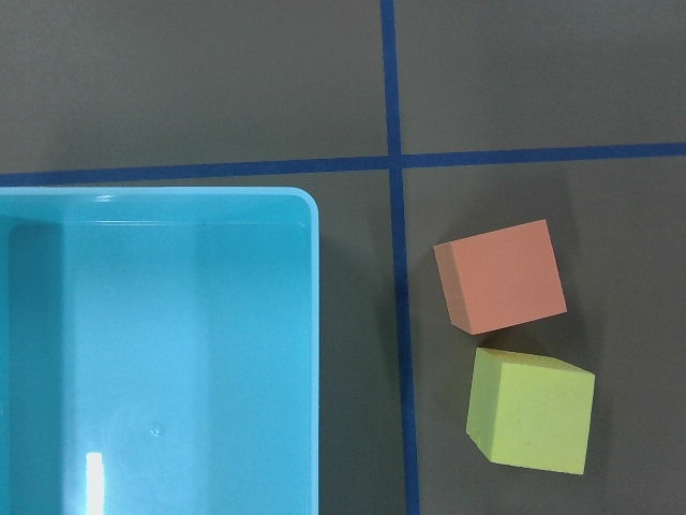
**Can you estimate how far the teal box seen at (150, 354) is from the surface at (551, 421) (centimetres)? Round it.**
roughly 28 cm

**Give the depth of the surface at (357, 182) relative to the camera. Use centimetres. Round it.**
roughly 37 cm

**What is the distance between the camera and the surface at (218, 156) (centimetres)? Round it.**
roughly 37 cm

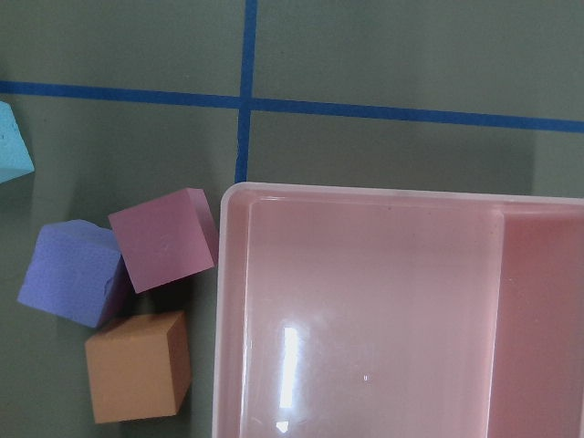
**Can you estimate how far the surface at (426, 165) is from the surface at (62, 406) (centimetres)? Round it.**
roughly 38 cm

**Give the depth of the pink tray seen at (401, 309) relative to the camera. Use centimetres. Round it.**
roughly 36 cm

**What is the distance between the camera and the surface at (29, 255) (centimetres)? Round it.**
roughly 35 cm

